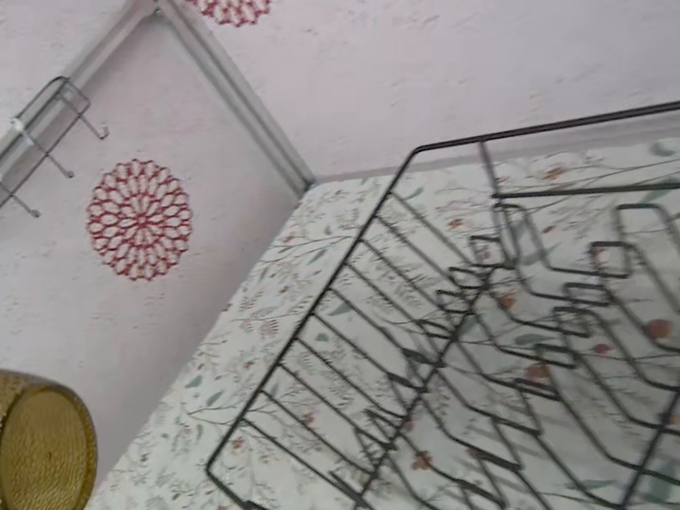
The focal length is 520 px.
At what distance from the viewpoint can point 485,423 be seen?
0.435 meters

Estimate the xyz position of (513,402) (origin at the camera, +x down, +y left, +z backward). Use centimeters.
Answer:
(10.4, -12.0, -43.6)

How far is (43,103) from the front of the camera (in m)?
0.610

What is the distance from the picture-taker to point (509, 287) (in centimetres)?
51.6

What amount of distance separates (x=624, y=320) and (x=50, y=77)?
666 mm

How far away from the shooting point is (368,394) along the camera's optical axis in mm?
512

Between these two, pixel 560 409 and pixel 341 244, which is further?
pixel 341 244

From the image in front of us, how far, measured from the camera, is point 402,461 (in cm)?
44.4

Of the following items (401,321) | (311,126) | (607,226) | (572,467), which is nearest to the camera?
(572,467)

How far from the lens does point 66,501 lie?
6.18 inches

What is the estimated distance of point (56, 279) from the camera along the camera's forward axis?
2.122 feet

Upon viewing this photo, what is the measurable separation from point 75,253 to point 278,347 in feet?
1.029

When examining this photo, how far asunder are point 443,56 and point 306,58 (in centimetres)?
18.3

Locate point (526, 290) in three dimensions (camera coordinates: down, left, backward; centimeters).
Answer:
(3.0, -14.6, -50.3)

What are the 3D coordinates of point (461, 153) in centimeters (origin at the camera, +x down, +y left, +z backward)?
(-11.3, -13.4, -71.4)

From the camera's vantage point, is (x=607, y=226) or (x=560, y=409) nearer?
(x=560, y=409)

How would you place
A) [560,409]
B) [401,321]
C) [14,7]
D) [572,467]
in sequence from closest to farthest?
1. [572,467]
2. [560,409]
3. [401,321]
4. [14,7]

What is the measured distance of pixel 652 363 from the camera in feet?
1.348

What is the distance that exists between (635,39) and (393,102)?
24.4 cm

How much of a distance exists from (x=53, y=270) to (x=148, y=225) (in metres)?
0.158

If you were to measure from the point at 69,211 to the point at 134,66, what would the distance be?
0.728ft

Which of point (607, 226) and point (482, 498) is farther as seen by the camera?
point (607, 226)

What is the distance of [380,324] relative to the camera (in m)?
0.567
